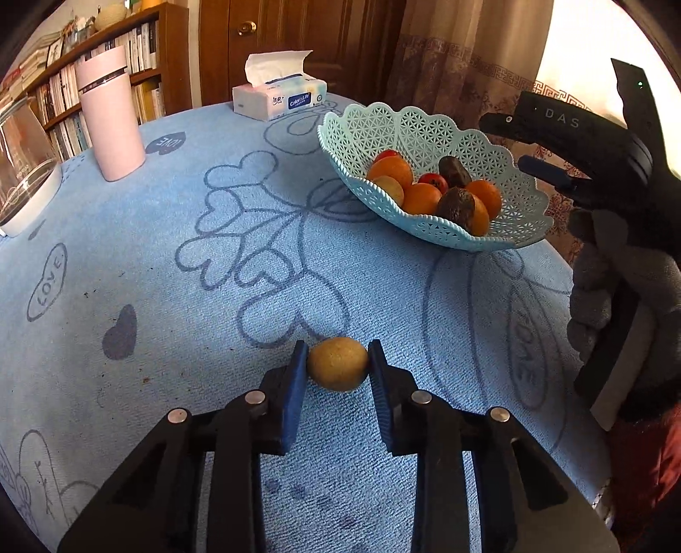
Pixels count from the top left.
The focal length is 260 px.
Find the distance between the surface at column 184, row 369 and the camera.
~11.5 cm.
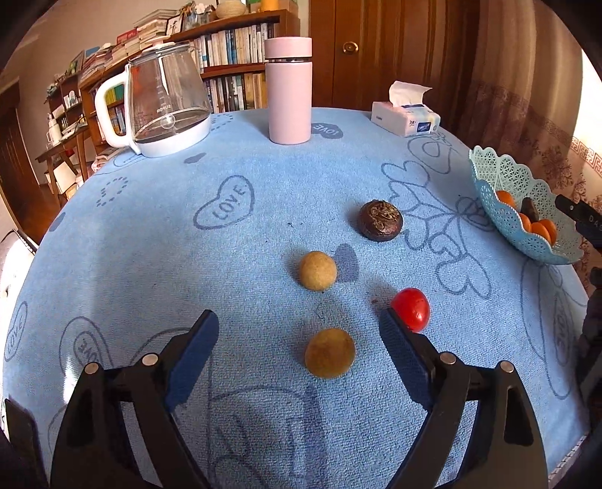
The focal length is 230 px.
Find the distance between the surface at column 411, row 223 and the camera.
~20.3 cm.
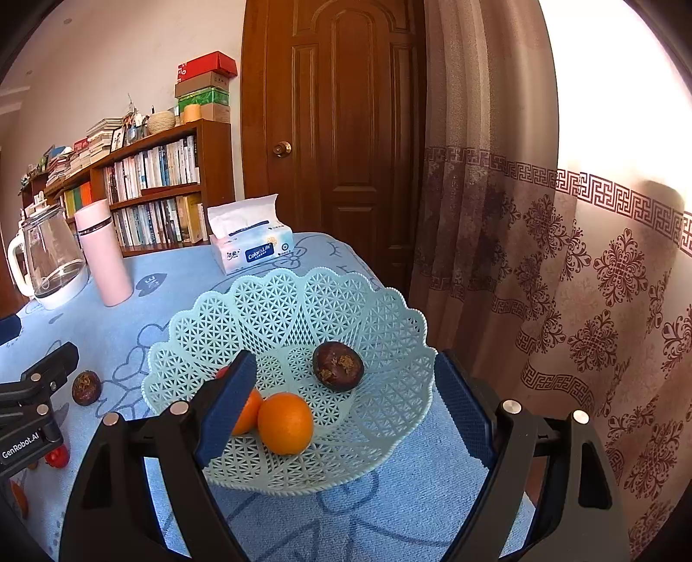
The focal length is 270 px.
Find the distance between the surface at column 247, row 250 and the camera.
~39.2 cm.
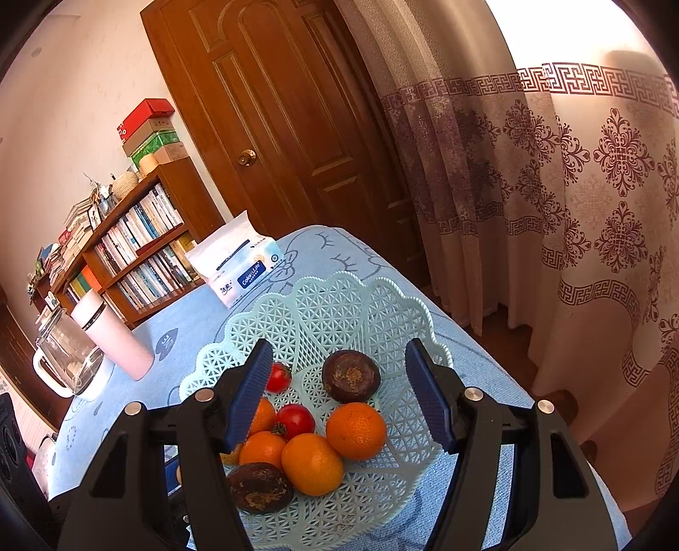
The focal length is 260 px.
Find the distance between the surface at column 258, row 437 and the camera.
~14.9 cm.
